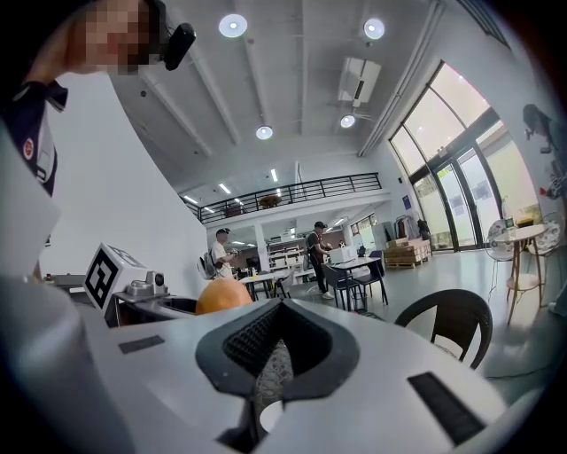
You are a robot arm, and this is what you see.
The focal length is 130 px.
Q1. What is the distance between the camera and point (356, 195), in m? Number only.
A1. 4.273

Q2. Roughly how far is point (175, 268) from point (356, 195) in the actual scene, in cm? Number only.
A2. 526.5

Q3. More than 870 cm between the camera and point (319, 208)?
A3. no

